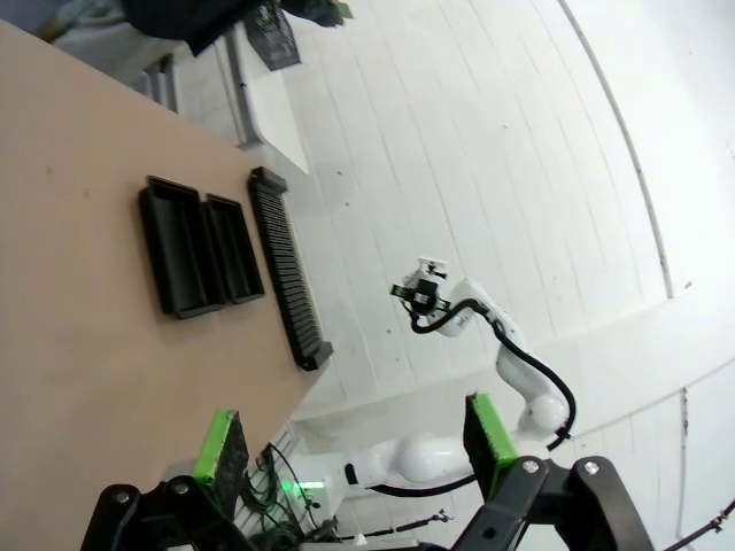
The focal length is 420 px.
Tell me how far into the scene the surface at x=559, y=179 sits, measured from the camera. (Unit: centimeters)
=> around 194.6 cm
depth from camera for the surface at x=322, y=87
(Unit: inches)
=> around 81.9 in
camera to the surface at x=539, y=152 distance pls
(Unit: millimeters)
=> around 1956 mm
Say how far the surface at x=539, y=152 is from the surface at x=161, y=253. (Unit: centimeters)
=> around 198.1 cm
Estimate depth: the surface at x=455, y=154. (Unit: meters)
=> around 2.002 m
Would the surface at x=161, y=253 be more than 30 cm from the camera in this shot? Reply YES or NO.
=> YES
